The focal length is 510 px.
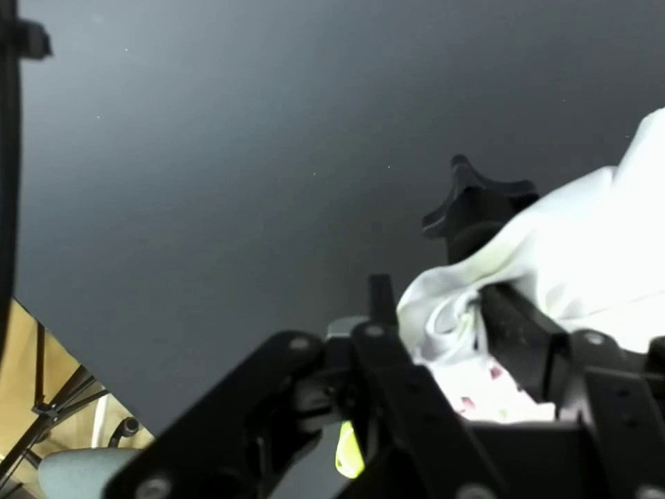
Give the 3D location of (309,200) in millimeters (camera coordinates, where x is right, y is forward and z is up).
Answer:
(-19, 424, 41)

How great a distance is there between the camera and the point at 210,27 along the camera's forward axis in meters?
0.365

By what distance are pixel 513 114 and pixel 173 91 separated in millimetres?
255

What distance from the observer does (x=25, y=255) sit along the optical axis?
1.634 ft

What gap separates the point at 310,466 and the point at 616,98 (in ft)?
1.623

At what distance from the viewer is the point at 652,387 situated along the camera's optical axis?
11.2cm

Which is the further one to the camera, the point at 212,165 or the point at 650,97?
the point at 212,165

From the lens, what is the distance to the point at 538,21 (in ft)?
1.086

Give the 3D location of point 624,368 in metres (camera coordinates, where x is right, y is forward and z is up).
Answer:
(0.063, 0.108, -0.026)

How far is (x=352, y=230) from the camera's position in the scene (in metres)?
0.432

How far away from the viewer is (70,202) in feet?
1.506

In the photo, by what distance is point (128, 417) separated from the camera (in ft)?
6.027

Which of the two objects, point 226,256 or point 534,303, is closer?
point 534,303

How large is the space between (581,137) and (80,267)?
453mm

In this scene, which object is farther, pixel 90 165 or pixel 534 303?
pixel 90 165

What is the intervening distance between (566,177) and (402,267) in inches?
5.90

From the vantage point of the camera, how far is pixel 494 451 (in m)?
0.088
